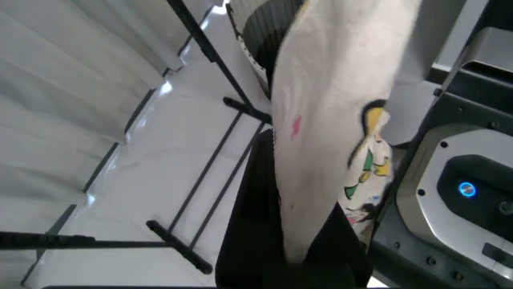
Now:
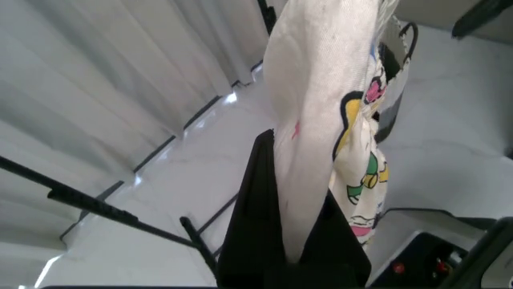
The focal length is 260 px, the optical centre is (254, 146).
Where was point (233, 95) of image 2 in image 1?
[167, 84]
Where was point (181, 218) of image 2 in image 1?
[147, 223]
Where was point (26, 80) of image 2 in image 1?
out of view
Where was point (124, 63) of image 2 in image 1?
[29, 77]
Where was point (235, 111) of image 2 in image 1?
[173, 100]
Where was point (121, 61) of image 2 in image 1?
[25, 76]
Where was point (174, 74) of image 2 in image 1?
[94, 77]
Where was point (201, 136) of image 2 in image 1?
[146, 135]
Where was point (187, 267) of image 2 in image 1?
[167, 268]
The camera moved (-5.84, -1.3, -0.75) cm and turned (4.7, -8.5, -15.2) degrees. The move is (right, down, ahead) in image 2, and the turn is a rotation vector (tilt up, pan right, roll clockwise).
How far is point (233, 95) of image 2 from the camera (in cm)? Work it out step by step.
Same point in image 1: (167, 84)
Lens distortion: small
With the camera's turn undone = (167, 84) rotated by (-4.7, 8.5, 15.2) degrees = (224, 93)
Parallax in x = 224 - 233 = -9 px, too small to triangulate
Depth: about 164.9 cm
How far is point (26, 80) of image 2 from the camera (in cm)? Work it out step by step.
Same point in image 1: out of view, so can't triangulate
Depth: about 103.1 cm
